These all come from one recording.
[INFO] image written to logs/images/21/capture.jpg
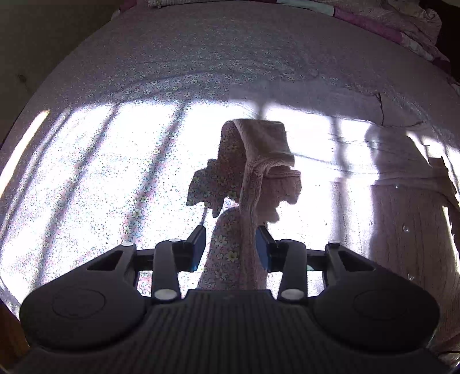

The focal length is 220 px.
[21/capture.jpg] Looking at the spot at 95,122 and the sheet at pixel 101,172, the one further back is the spot at 95,122.
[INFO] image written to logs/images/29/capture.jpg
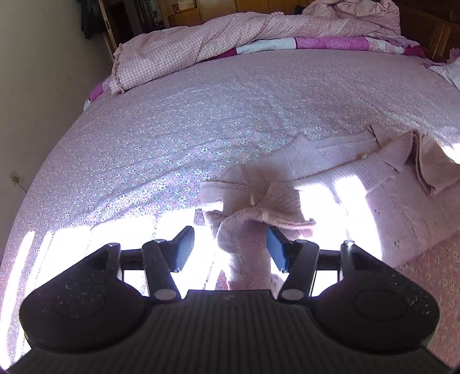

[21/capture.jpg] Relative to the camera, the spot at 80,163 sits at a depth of 26.1 centimetres.
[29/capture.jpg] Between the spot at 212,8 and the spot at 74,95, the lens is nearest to the spot at 74,95.
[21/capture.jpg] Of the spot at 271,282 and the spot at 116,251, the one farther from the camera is the spot at 271,282.
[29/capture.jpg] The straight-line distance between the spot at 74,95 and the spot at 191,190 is 237.5 centimetres.
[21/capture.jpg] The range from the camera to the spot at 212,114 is 31.1 centimetres.
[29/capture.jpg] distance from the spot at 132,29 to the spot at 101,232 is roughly 366.8 centimetres
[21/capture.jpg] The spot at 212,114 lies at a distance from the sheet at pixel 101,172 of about 18.3 centimetres.
